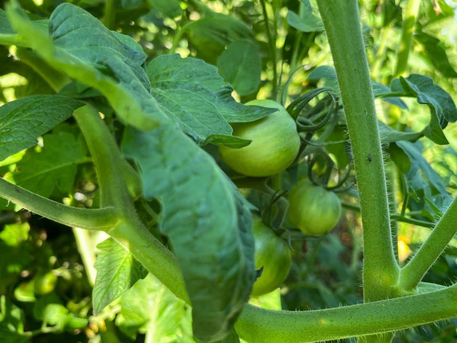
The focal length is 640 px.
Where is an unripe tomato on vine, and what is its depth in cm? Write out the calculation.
Location: (264, 143)
Edges: (235, 170), (290, 116)
Apparent size = sqrt((290 - 235)^2 + (170 - 116)^2) = 77 px
Real size ≈ 4.0 cm
Distance from the camera = focal length * real size / apparent size = 640 * 4.0 / 77 = 33.2 cm
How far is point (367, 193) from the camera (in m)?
0.31
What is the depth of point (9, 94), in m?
0.43
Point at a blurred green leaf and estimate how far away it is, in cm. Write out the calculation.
Location: (114, 274)
Edges: (98, 313), (122, 246)
Apparent size = sqrt((122 - 98)^2 + (313 - 246)^2) = 71 px
Real size ≈ 3.8 cm
Distance from the camera = focal length * real size / apparent size = 640 * 3.8 / 71 = 34.3 cm
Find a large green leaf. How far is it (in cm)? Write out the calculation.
Location: (198, 96)
Edges: (147, 66), (251, 121)
Apparent size = sqrt((251 - 147)^2 + (121 - 66)^2) = 118 px
Real size ≈ 5.4 cm
Distance from the camera = focal length * real size / apparent size = 640 * 5.4 / 118 = 29.3 cm
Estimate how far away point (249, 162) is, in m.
0.33
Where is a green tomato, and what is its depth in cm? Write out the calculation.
Location: (269, 258)
Edges: (258, 217), (272, 291)
Apparent size = sqrt((272 - 258)^2 + (291 - 217)^2) = 75 px
Real size ≈ 4.3 cm
Distance from the camera = focal length * real size / apparent size = 640 * 4.3 / 75 = 36.7 cm
